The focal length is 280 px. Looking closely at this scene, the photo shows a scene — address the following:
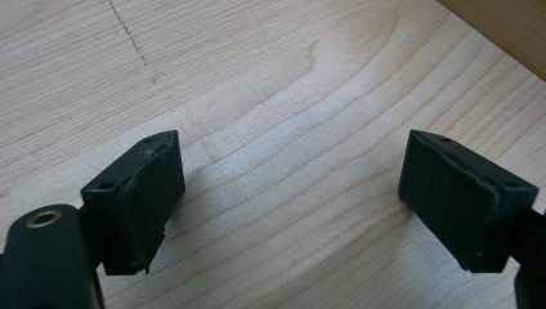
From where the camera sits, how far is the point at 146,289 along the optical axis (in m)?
0.087

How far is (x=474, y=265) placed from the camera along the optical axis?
64 millimetres

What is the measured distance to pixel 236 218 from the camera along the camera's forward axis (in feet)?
0.318

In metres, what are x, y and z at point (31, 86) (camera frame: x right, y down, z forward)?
(-0.103, -0.029, 0.118)

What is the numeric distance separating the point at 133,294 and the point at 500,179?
0.342 ft

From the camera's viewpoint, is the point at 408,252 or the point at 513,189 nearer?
the point at 513,189

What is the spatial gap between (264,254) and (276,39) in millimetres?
95

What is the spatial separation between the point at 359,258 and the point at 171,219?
6.5 cm

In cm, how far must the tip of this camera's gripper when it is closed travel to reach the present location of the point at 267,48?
5.5

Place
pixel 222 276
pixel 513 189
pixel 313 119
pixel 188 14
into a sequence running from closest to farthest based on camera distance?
pixel 513 189
pixel 222 276
pixel 313 119
pixel 188 14

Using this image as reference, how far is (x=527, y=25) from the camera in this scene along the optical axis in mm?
117

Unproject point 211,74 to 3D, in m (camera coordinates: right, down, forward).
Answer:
(-0.027, -0.035, 0.122)

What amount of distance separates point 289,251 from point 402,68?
0.307ft

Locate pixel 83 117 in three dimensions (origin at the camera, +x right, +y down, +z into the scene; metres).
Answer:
(-0.077, -0.015, 0.113)

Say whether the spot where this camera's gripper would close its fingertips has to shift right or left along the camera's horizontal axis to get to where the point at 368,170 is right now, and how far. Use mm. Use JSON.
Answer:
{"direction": "right", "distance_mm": 26}

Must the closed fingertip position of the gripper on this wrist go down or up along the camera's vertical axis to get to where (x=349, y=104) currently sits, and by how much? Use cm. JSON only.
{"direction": "up", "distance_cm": 2.3}

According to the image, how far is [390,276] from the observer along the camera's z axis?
0.294 feet

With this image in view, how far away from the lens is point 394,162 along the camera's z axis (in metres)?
0.106

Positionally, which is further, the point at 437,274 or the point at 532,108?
the point at 532,108

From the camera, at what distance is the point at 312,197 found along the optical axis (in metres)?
0.100

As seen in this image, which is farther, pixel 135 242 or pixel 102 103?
pixel 102 103

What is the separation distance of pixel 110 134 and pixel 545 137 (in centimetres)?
17.3

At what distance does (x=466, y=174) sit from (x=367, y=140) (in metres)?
0.047

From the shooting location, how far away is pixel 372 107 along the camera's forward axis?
11.6 centimetres

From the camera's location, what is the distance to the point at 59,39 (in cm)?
13.0

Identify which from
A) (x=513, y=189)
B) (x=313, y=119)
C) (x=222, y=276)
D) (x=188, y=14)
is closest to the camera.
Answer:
(x=513, y=189)

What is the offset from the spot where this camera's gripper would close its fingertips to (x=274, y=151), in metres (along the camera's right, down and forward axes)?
(-0.009, -0.003, -0.004)
